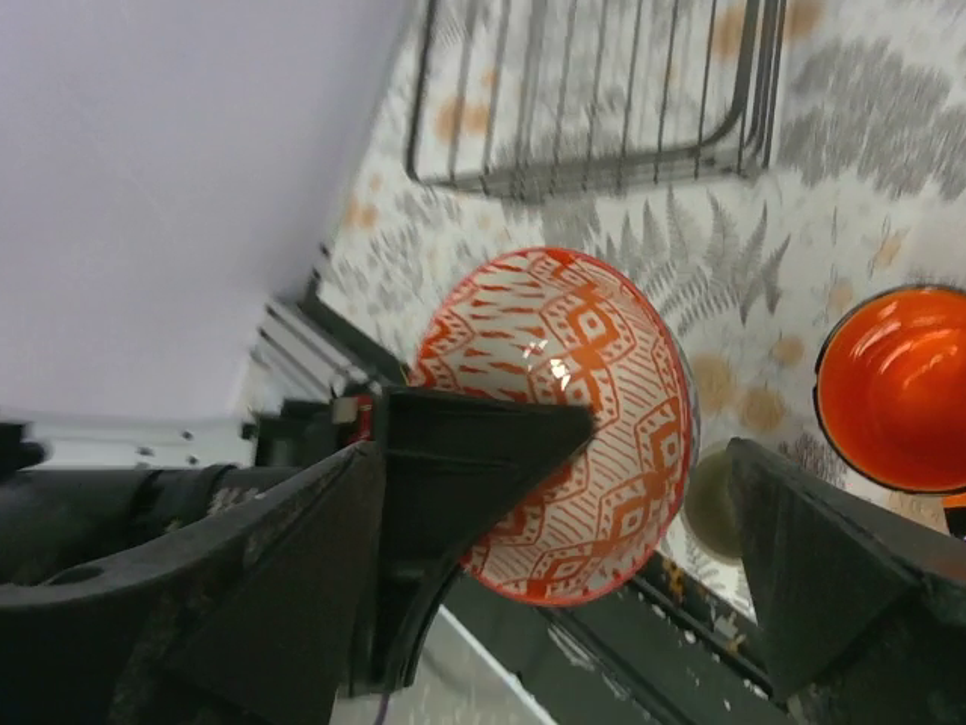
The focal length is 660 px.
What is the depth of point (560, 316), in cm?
23.9
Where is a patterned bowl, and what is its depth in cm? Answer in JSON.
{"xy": [548, 333], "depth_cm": 24.3}
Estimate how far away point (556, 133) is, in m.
0.530
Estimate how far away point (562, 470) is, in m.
0.251
